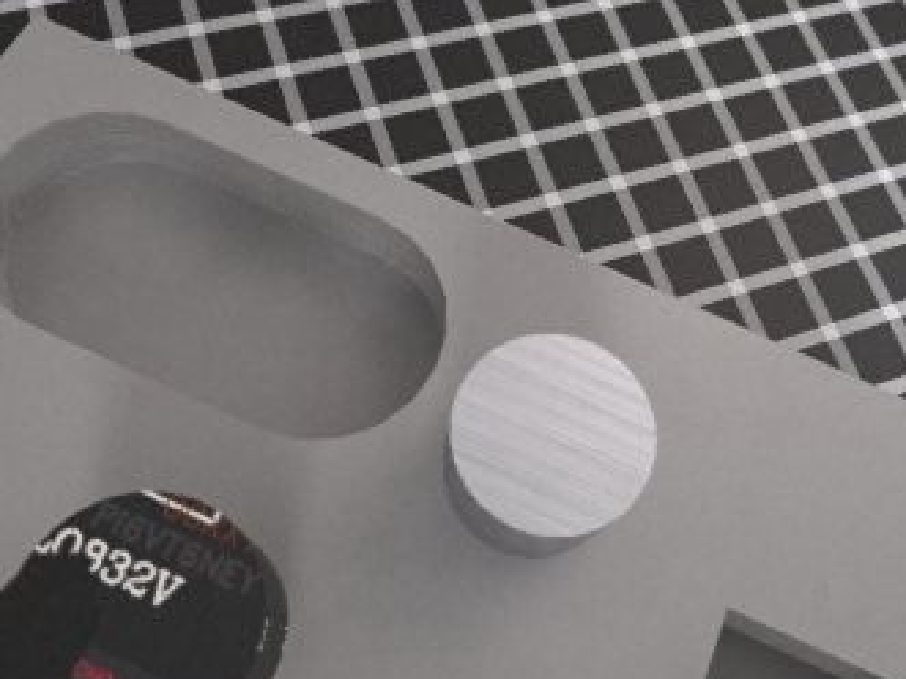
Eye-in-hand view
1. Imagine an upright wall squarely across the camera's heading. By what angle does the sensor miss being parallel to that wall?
Around 69 degrees.
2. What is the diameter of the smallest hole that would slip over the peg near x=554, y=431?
Around 0.031 meters.
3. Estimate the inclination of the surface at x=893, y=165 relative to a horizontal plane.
Around 0 degrees.
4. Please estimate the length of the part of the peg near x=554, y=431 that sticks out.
Around 0.024 meters.
